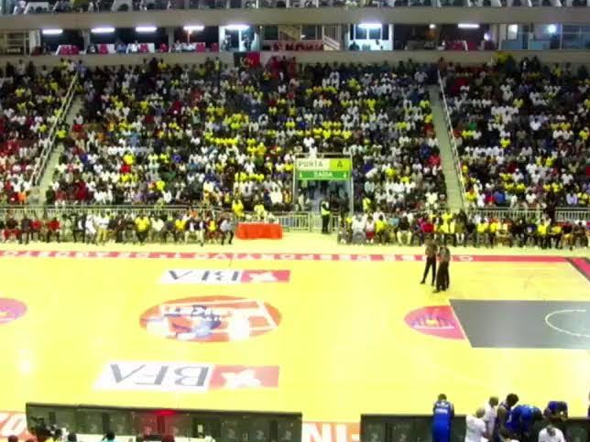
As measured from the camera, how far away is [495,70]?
4067 centimetres

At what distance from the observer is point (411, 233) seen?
31.0m

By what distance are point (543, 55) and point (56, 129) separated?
22.7m

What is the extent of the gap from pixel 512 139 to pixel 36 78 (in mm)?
22179

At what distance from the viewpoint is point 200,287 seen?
25399mm

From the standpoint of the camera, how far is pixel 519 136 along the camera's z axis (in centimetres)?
3615

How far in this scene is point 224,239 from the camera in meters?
30.8

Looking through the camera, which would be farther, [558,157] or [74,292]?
[558,157]

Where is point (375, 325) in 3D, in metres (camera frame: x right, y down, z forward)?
(2.02, 2.65, 22.18)

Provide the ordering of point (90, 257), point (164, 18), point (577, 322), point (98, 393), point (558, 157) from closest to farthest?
point (98, 393) < point (577, 322) < point (90, 257) < point (558, 157) < point (164, 18)

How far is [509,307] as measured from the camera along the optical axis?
23.7 m

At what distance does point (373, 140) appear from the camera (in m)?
35.9

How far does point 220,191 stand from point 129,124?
688 centimetres

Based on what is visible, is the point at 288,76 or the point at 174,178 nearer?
the point at 174,178

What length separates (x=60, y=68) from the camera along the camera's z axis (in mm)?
41876

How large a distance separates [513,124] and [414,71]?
5.94 m

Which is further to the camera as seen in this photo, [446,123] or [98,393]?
[446,123]

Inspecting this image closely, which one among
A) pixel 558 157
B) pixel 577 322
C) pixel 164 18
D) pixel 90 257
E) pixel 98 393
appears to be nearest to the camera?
pixel 98 393

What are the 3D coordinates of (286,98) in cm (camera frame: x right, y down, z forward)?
(-40, -543, 3875)

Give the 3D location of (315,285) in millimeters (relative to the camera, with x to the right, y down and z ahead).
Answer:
(599, 1897, 25783)

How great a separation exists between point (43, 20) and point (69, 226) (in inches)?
576

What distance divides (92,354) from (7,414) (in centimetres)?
343

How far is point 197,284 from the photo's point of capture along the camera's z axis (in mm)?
25770
